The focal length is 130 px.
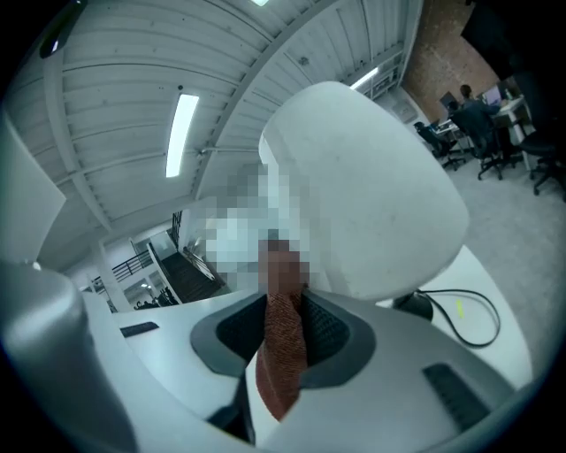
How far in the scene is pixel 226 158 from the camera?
8.501 feet

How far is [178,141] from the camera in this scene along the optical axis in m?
1.120

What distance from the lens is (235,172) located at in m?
3.280

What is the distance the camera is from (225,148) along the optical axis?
225.6cm

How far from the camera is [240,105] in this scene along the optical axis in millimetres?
1436

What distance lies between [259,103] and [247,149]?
110.1 centimetres

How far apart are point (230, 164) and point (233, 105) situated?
1.541 meters

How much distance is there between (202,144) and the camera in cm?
184.2

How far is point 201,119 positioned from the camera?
140.6cm

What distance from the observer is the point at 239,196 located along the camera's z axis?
367.8 cm

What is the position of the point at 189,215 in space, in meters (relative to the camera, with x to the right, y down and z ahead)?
(-2.902, -0.241, 3.616)

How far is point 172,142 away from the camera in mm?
1083

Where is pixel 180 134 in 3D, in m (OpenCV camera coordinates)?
(-1.123, -0.964, 1.080)

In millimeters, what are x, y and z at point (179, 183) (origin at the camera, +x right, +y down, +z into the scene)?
(-2123, -812, 2267)

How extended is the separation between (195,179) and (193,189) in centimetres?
32.5
